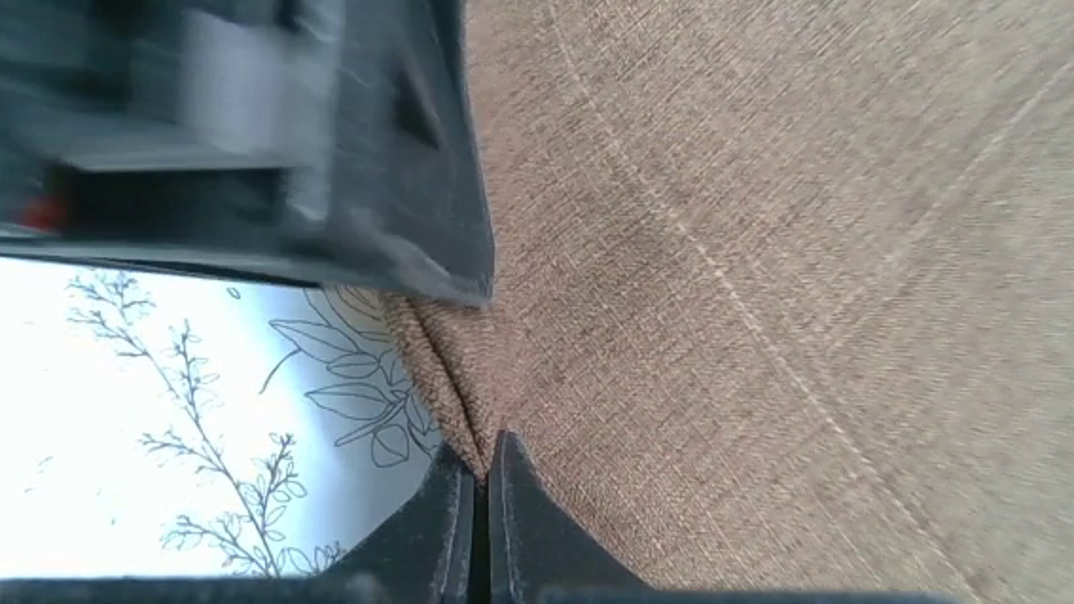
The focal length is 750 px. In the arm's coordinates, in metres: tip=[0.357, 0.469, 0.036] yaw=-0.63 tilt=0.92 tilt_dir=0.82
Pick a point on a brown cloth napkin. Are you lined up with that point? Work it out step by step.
Brown cloth napkin: pixel (783, 343)
Where the gripper would land if lowered vertically: (473, 445)
Error right in the picture ≈ 0.072 m
Error up in the picture ≈ 0.023 m
Picture right, in the arm's axes = (cos(yaw), sin(yaw)) = (cos(-0.63), sin(-0.63)) = (0.808, -0.589)
Picture up, in the arm's axes = (-sin(yaw), cos(yaw)) = (0.589, 0.808)
Move = error right · picture right + error up · picture up = 0.072 · (0.808, -0.589) + 0.023 · (0.589, 0.808) = (0.072, -0.024) m
Target = tip + move = (0.357, 0.469) + (0.072, -0.024) = (0.429, 0.445) m
Distance to move = √(0.072² + (-0.024)²) = 0.076 m
Lined up (within 0.02 m)? 0.076 ≥ 0.02, so no
